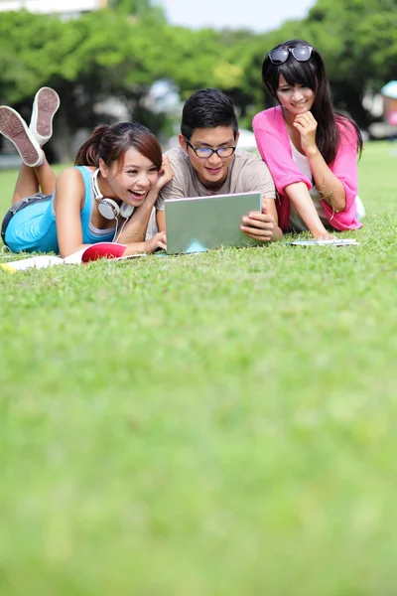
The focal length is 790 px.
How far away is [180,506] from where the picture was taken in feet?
5.41

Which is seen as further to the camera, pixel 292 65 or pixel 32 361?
pixel 292 65

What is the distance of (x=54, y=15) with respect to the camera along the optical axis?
139 ft

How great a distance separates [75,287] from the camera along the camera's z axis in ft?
13.3

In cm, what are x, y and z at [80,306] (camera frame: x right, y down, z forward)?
(-53, 4, 353)

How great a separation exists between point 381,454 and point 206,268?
2613mm

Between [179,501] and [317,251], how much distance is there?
3244mm

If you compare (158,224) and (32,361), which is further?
(158,224)

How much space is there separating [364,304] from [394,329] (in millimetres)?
429

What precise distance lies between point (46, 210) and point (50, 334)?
3268 millimetres

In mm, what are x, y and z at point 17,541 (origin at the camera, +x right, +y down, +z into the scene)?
(-362, 486, 1570)

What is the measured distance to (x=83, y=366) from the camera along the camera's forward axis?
256cm

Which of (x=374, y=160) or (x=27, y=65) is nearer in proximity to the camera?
(x=374, y=160)

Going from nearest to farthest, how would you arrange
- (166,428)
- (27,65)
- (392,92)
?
(166,428) < (392,92) < (27,65)

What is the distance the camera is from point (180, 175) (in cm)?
552

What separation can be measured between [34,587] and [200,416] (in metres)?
0.74

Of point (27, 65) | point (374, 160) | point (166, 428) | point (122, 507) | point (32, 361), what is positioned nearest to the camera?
point (122, 507)

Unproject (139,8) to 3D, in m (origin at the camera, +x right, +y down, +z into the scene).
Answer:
(-5.37, -26.29, 71.50)

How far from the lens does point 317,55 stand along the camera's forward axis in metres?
5.39

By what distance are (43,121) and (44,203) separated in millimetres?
853

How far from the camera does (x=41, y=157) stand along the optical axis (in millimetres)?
6562

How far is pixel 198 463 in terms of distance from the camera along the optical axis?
5.97 ft

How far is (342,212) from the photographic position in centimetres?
590
